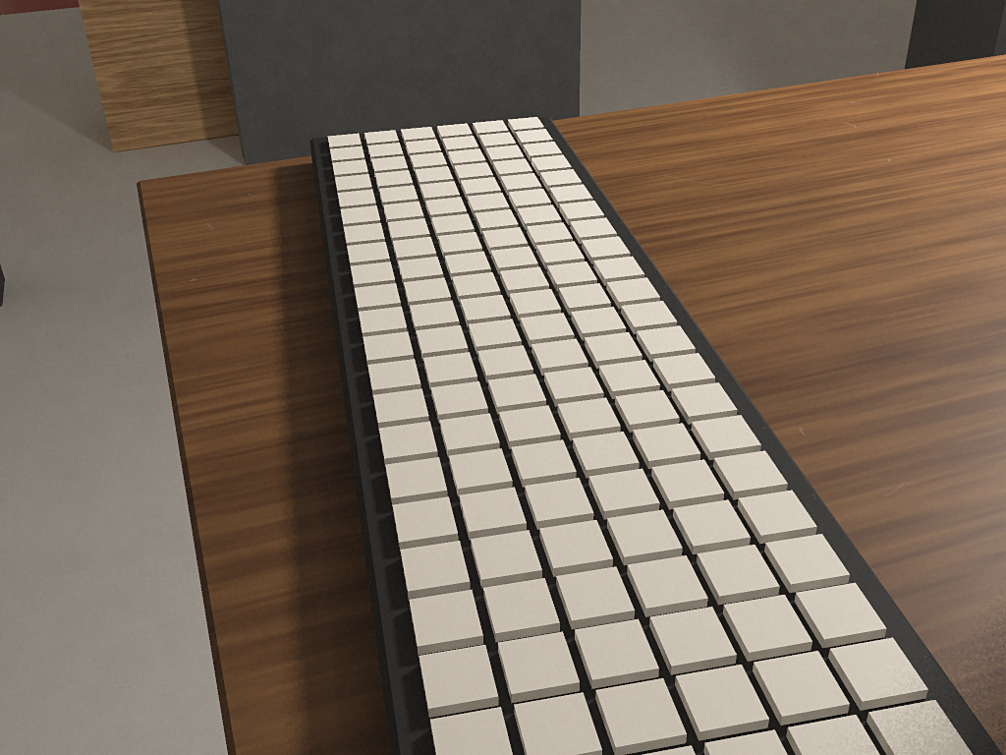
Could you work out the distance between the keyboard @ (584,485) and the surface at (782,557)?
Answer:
6.1 centimeters
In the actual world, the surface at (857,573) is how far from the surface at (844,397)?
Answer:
10.6 centimeters
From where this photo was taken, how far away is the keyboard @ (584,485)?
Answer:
31.0 centimeters
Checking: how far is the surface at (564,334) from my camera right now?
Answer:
37.6 centimeters
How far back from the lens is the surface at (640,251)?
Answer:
43.7 centimeters
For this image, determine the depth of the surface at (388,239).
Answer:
45.2 centimeters
